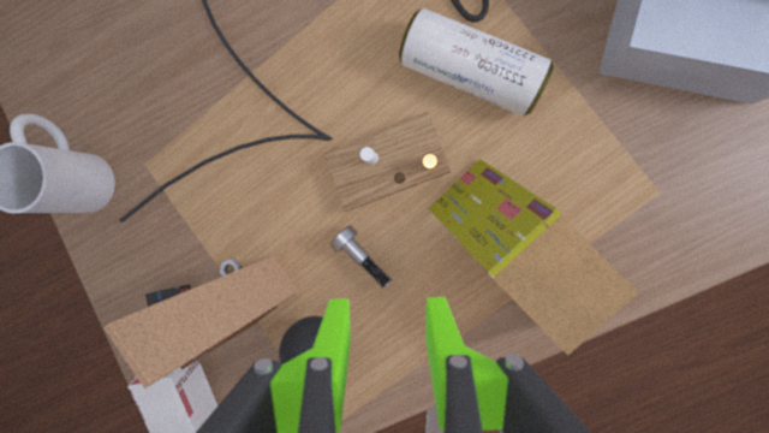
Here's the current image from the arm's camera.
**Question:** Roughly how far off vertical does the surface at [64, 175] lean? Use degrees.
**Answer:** 0

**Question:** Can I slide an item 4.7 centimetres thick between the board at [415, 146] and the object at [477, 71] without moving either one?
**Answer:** no

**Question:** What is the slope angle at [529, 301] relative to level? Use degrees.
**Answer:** 0

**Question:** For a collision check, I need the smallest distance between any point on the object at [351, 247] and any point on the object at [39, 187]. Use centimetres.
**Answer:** 25.8

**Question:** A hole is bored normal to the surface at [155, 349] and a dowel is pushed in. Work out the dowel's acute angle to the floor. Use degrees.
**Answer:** 11

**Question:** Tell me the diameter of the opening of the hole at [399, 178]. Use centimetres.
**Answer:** 1.2

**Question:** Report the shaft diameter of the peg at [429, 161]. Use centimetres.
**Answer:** 1.2

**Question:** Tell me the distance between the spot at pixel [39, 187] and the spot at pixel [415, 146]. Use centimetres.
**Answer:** 40.0

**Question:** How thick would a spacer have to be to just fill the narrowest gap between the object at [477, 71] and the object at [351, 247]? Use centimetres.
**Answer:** 16.2

